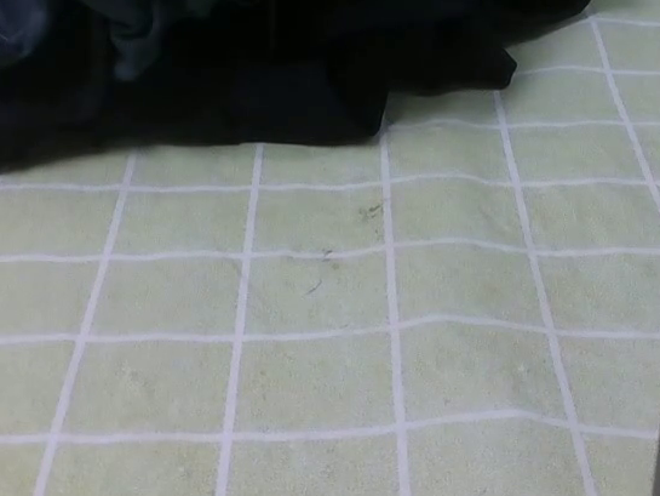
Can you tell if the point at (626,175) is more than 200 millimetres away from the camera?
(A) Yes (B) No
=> A
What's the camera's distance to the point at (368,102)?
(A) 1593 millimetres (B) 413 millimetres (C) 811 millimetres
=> B
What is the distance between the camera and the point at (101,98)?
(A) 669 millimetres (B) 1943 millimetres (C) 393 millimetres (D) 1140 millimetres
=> C
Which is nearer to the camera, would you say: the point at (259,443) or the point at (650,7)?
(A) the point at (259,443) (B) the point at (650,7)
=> A
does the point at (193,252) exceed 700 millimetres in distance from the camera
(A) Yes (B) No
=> B
